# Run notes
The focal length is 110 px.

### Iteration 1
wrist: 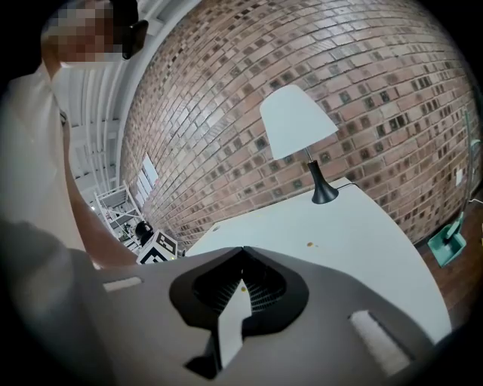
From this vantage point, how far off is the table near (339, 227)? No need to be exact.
Approx. 21 cm.
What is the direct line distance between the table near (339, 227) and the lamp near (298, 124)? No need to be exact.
Approx. 26 cm.

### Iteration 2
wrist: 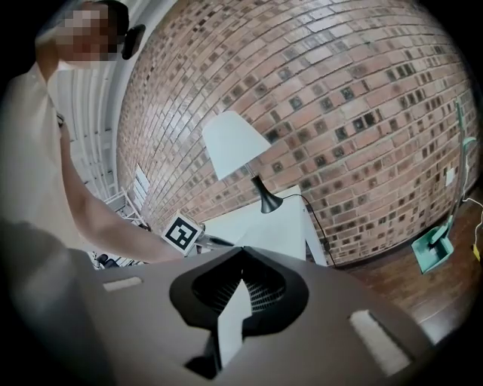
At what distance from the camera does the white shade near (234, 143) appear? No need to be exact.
Approx. 30 cm.
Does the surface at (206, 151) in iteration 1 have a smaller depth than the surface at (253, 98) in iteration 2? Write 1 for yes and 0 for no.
0
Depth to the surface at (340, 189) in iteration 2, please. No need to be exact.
Approx. 40 cm.

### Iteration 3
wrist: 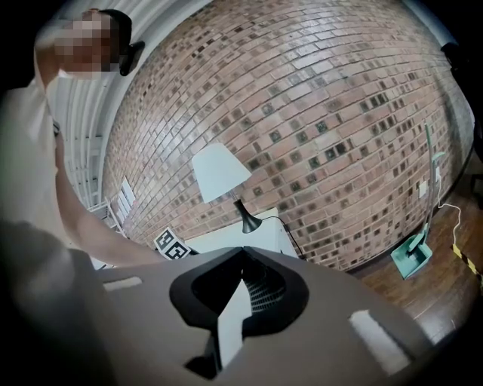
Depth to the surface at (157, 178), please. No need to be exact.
Approx. 74 cm.
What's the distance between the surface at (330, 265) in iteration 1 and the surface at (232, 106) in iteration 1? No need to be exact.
Approx. 65 cm.
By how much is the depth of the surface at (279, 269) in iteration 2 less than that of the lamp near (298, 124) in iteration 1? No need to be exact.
17 cm.
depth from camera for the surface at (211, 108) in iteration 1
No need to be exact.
Approx. 51 cm.
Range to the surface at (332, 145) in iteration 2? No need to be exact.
Approx. 34 cm.
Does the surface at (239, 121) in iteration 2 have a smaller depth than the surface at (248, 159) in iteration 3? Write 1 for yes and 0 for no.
1
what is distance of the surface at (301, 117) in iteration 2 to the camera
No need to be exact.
Approx. 35 cm.
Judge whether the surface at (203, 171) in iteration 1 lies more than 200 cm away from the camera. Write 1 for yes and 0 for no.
0
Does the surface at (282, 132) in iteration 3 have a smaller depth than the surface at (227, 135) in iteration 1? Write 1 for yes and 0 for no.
1
